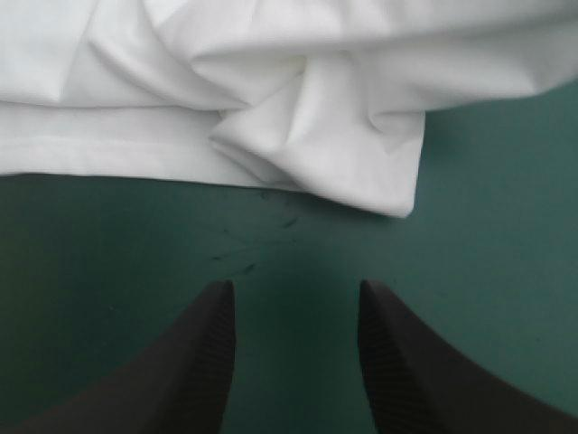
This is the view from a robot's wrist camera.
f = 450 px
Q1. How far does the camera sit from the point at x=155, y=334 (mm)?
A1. About 230 millimetres.

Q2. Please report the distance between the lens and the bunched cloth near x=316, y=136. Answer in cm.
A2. Somewhere near 21.3 centimetres.

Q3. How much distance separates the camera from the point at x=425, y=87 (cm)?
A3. Its depth is about 18.9 centimetres.

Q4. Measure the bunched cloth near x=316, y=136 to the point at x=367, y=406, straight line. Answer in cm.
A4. 13.6 centimetres or so.

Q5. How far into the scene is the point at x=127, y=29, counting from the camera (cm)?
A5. It's roughly 25.5 centimetres from the lens.

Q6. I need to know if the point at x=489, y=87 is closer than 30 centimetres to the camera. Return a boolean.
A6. True

